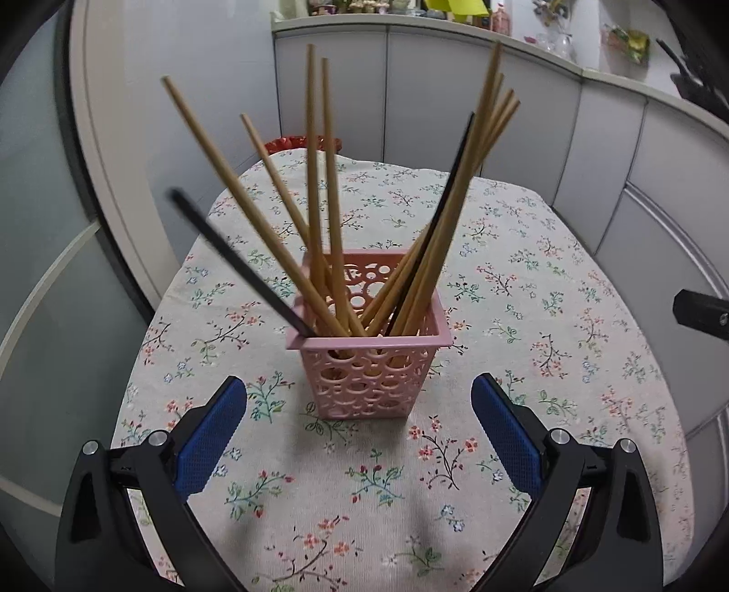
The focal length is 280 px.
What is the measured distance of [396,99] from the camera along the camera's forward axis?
79.4 centimetres

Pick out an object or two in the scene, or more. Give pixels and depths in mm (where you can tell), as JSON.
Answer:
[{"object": "glass door", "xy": [41, 228]}, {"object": "floral tablecloth", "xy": [524, 283], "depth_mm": 299}, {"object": "pink perforated basket", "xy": [369, 364], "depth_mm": 140}]

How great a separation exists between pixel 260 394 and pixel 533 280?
0.328m

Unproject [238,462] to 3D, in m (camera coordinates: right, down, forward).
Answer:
(-0.086, 0.115, 0.163)

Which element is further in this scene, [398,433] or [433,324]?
[398,433]

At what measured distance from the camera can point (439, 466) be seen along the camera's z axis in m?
0.165

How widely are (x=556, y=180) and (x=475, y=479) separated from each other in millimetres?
1266

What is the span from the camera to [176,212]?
1.434 ft

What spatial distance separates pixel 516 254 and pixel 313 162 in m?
0.312

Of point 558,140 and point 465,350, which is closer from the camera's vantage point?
point 465,350

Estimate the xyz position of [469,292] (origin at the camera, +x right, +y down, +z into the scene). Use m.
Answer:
(0.118, -0.010, 0.287)

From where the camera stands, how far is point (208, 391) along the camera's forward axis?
0.201m

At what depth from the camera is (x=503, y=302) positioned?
0.276 meters

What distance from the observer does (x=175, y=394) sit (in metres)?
0.194

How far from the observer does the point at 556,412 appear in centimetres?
18.3

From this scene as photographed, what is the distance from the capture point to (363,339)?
4.87 inches

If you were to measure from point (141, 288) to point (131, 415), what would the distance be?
0.455 ft

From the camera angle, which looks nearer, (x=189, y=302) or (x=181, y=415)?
(x=181, y=415)
